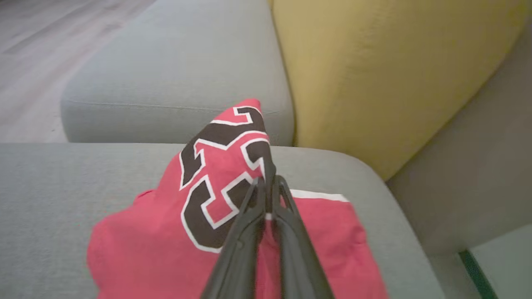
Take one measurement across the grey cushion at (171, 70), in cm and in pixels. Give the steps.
Real size ≈ 52.3 cm
Endpoints: (81, 69), (284, 73)
Size in pixels = sqrt((284 - 81)^2 + (73 - 69)^2) = 203 px
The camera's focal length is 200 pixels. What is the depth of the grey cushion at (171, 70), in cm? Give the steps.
Depth = focal length * real size / size in pixels = 200 * 52.3 / 203 = 51.5 cm
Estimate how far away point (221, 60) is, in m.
0.58
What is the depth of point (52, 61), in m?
1.17
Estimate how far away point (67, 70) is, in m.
1.11
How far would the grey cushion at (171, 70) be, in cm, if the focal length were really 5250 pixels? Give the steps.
Depth = focal length * real size / size in pixels = 5250 * 52.3 / 203 = 1352.6 cm
